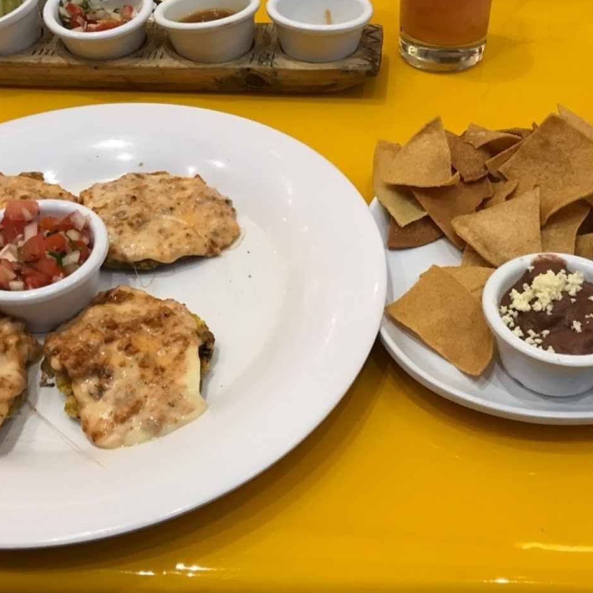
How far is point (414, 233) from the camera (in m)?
0.511
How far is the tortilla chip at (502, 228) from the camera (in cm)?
48.5
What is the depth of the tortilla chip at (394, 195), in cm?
51.5
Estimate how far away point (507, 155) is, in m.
0.534
